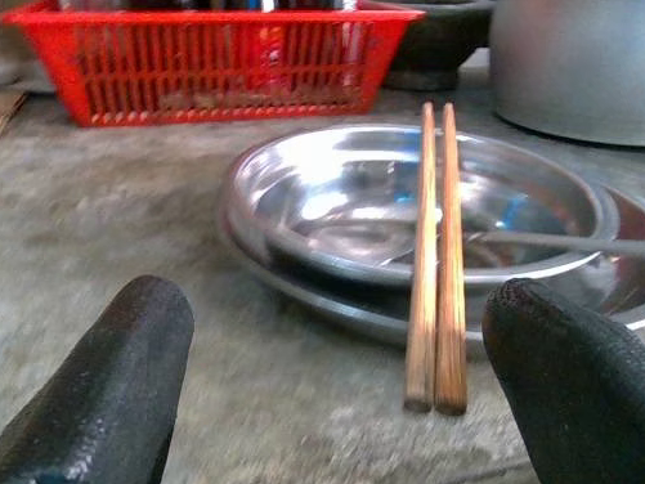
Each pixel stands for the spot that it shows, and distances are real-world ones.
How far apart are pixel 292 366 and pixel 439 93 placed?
0.445 meters

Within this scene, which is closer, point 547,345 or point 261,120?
point 547,345

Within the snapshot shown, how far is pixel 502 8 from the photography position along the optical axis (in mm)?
431

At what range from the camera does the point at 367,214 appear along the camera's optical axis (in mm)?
261

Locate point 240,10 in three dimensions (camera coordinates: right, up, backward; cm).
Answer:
(-6.6, 18.4, -41.9)

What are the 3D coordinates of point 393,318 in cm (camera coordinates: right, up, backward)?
(2.1, -2.3, -15.5)

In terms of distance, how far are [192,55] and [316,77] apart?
10.4 cm

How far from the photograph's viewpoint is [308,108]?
453 millimetres

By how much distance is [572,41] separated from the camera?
38.6 cm

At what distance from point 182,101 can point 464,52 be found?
0.305 metres

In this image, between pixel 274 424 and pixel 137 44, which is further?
pixel 137 44

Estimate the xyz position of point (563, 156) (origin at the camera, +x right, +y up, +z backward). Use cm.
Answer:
(17.5, 6.2, -39.5)

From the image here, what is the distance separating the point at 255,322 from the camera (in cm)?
19.7

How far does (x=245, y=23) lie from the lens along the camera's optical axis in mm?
385

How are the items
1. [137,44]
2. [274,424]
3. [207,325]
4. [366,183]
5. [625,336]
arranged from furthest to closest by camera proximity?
[137,44] > [366,183] > [207,325] > [274,424] > [625,336]

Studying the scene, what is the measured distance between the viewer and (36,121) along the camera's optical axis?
41.1 centimetres

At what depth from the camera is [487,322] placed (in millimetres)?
105

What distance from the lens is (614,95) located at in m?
0.390

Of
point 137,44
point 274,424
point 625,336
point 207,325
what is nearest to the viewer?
point 625,336

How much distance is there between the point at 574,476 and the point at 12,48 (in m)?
0.580

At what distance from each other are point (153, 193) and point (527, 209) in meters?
0.197
